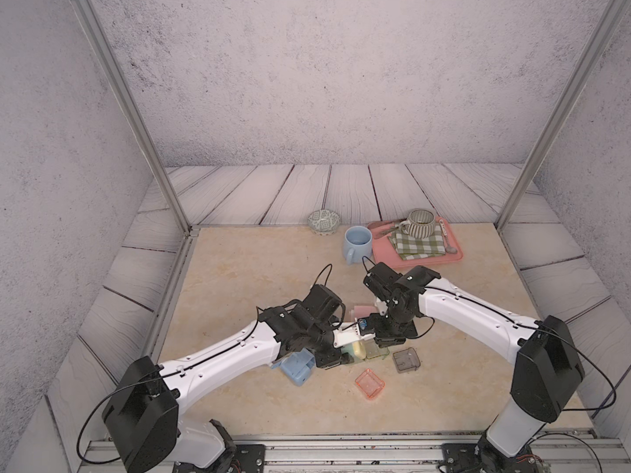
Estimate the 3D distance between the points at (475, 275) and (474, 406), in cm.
42.8
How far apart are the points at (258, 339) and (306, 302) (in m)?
0.129
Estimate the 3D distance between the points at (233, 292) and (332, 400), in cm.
44.7
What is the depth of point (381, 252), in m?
1.145
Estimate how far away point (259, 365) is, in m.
0.543
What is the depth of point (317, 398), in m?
0.841
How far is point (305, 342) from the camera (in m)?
0.608
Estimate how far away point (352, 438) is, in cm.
80.5
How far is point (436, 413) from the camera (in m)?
0.818
